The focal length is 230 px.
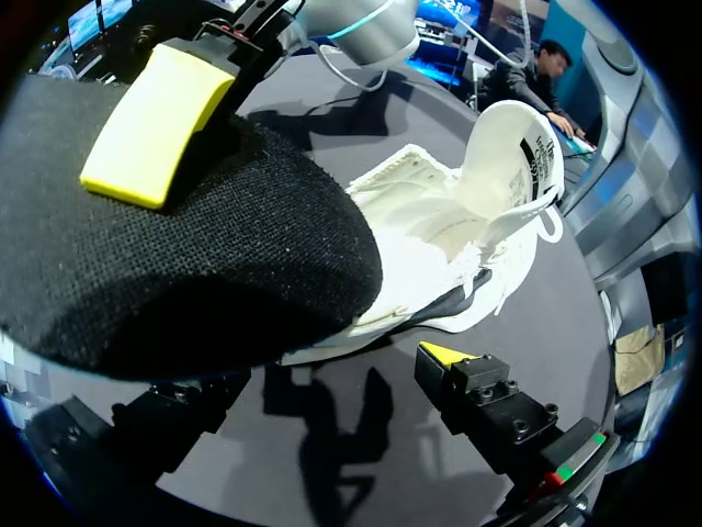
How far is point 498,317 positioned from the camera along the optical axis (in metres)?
0.193

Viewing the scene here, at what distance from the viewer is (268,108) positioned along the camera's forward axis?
346mm

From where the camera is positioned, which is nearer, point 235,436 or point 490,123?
point 490,123

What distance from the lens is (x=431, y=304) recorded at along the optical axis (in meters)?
0.118

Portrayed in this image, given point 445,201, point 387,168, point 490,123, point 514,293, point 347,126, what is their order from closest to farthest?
point 490,123 < point 387,168 < point 445,201 < point 514,293 < point 347,126

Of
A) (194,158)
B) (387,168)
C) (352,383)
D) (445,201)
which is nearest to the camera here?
(194,158)

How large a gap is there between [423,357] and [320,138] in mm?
306

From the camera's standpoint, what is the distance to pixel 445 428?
5.83 inches

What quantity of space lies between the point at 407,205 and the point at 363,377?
13.3cm

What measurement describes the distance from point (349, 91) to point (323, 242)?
47.4 centimetres

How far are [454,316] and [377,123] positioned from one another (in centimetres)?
31.4

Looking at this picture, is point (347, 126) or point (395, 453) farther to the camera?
point (347, 126)

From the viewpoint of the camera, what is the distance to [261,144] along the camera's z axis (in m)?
0.065

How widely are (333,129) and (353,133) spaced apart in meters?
0.032

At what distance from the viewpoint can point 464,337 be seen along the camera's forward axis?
0.608 ft

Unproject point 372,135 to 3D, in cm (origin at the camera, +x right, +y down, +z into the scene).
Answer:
(4.2, -18.9, 30.7)

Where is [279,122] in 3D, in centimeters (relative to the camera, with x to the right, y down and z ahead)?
(-10.5, -22.9, 31.9)

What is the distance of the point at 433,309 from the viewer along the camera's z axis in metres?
0.122

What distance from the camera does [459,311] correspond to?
0.150 meters

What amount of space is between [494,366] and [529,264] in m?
0.163

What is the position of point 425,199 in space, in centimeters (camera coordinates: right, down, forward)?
(5.2, -4.1, 13.8)

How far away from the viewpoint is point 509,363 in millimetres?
172

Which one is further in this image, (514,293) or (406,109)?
(406,109)
